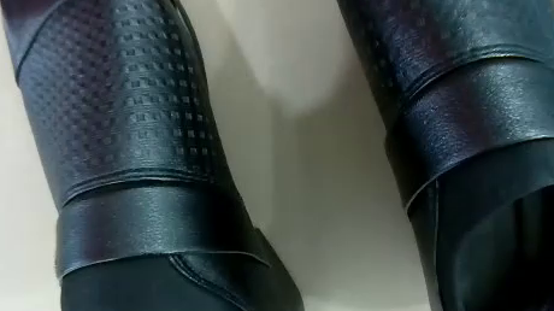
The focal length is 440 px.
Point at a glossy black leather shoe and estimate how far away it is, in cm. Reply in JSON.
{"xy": [165, 263], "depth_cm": 13.5}
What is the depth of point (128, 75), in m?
0.144
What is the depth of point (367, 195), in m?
0.208
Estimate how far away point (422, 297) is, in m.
0.234
